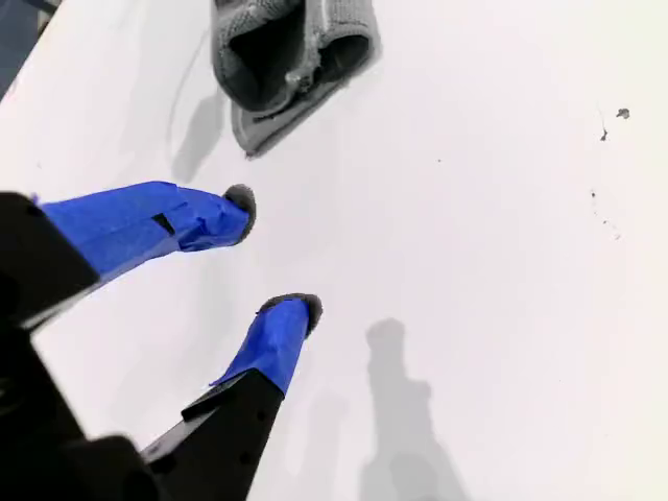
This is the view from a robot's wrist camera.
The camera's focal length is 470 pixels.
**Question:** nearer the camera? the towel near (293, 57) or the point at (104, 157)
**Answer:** towel near (293, 57)

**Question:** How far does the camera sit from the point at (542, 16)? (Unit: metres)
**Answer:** 0.183

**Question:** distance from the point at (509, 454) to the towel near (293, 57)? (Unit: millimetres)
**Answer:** 220

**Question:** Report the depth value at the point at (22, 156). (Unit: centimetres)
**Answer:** 66.8

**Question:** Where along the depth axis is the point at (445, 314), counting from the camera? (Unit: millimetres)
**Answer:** 187

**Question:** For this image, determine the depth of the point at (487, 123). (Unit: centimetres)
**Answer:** 19.1

